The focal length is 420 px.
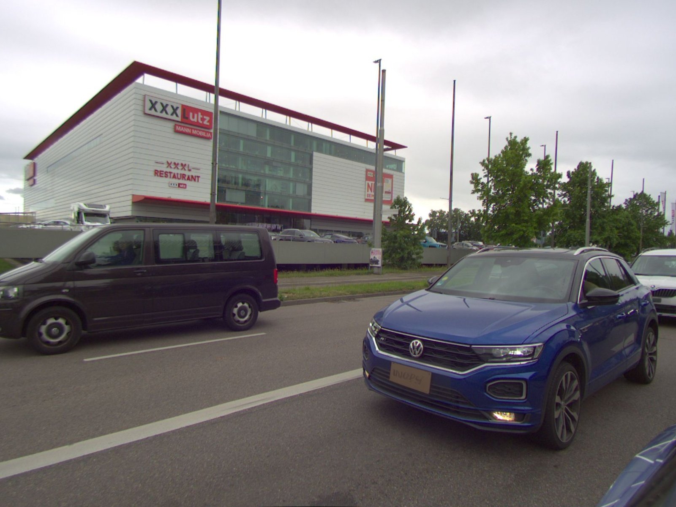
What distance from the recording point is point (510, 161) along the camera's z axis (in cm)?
3365

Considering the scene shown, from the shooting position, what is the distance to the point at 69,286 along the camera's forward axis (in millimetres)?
5940

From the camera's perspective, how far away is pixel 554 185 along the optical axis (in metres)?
34.9

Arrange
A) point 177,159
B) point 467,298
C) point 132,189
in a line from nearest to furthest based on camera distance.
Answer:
1. point 467,298
2. point 132,189
3. point 177,159

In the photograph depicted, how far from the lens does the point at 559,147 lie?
37.5 meters

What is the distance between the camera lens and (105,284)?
6242 mm

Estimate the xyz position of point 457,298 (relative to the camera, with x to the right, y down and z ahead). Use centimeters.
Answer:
(113, 41, 406)

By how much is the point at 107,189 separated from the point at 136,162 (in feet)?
42.7

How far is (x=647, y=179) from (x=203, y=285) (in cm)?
7013

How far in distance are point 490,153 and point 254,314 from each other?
130 ft

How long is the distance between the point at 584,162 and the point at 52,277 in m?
50.7

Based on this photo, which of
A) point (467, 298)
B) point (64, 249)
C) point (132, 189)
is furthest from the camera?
point (132, 189)

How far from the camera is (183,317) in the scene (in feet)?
23.0

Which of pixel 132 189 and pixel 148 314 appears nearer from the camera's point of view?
pixel 148 314

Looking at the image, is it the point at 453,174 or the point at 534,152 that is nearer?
the point at 453,174

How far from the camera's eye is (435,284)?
15.5 feet

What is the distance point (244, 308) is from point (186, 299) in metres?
1.14

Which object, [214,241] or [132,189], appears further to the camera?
[132,189]

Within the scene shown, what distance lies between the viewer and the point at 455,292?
14.7ft

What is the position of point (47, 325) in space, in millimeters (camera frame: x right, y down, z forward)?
(-4177, 997, 5791)

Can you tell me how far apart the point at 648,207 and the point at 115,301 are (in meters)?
74.7

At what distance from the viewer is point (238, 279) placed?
7.61m

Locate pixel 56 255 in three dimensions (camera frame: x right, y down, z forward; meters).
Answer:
(-5.05, 0.05, 7.23)
